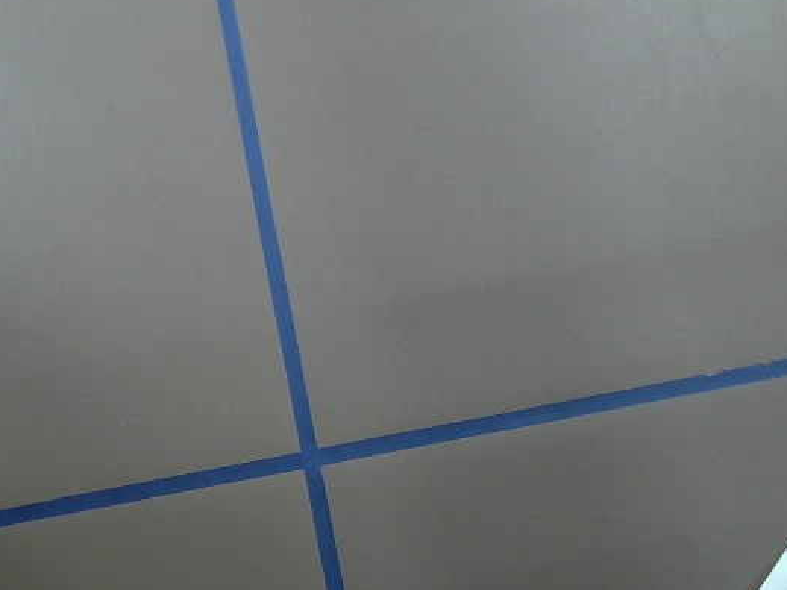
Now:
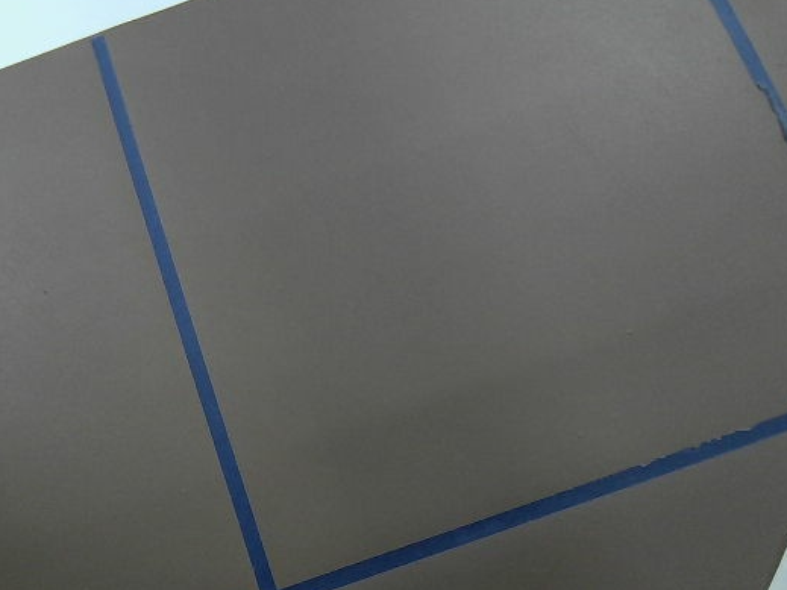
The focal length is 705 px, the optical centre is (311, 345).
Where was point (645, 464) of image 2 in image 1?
[711, 375]
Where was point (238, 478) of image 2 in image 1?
[292, 331]
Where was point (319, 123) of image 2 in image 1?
out of view
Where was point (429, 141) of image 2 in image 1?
[543, 5]
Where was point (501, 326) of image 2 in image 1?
[588, 214]
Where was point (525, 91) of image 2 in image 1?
out of view
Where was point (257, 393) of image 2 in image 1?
[322, 248]
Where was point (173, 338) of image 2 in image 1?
[241, 178]
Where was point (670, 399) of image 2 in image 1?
[750, 313]
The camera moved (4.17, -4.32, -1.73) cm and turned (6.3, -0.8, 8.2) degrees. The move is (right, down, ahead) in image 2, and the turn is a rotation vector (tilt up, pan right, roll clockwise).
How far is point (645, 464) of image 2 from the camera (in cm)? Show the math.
Match in image 1: (711, 375)
Lens distortion: small
Corrected for the turn = (711, 375) rotated by (-6.3, 0.8, -8.2) degrees = (732, 394)
Parallax in x = 732 - 645 = 87 px
Pixels from centre = 732 - 311 = 421 px
Depth = (focal length · move right - pixels from centre · move ahead) / parallax = (705 · 4.17 - 421 · (-1.73)) / 87 = (2939.85 - (-728.33)) / 87 = 3668.18 / 87 = 42.2 cm
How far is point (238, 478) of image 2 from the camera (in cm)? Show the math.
Match in image 1: (292, 331)
Lens distortion: small
Corrected for the turn = (292, 331) rotated by (-6.3, 0.8, -8.2) degrees = (306, 411)
Parallax in x = 306 - 238 = 68 px
Pixels from centre = 306 - 311 = -5 px
Depth = (focal length · move right - pixels from centre · move ahead) / parallax = (705 · 4.17 - (-5) · (-1.73)) / 68 = (2939.85 - 8.65) / 68 = 2931.2 / 68 = 43.1 cm
